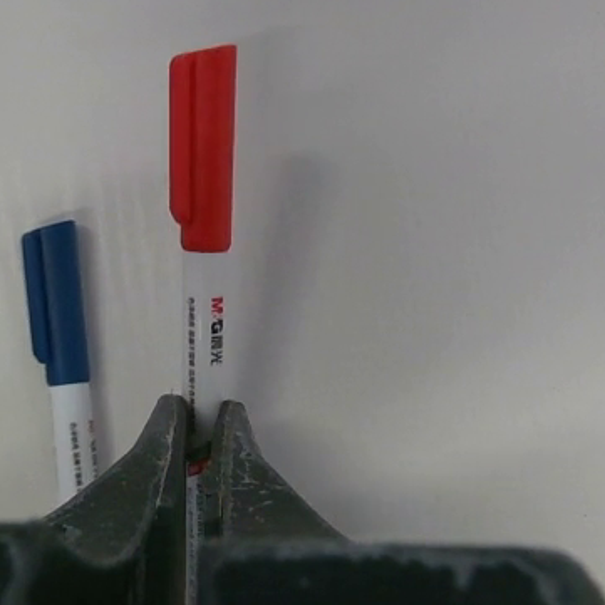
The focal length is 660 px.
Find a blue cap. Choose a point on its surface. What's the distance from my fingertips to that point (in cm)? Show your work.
Where the fingertips would meet: pixel (241, 421), depth ≈ 14.9 cm
Blue cap: pixel (49, 248), depth ≈ 16.0 cm
Forward = object depth - fingertip depth = 16.0 - 14.9 = 1.1 cm
Right of the fingertips ≈ -4.7 cm
Down from the fingertips ≈ -4.0 cm
Total distance = √(forward² + right² + down²) = √(1.1² + (-4.7)² + (-4.0)²) = 6.3 cm
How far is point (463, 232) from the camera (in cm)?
18.3
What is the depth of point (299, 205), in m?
0.178
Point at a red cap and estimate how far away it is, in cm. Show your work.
Position in the image: (201, 74)
Opposite edges: (202, 51), (202, 252)
Size in pixels = 252 - 51 = 201 px
Real size ≈ 3.7 cm
Distance = focal length × real size / size in pixels = 660 × 3.7 / 201 = 12.1 cm
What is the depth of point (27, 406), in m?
0.165
